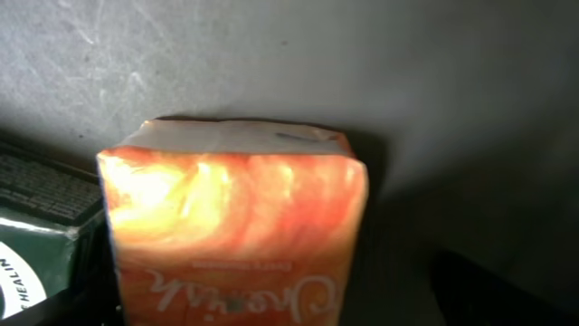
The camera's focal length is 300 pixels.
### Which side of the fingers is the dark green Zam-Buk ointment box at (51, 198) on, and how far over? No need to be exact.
6 cm to the left

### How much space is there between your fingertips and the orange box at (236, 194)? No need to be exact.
4 cm

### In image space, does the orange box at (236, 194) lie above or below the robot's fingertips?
above

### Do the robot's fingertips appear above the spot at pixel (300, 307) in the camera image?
yes

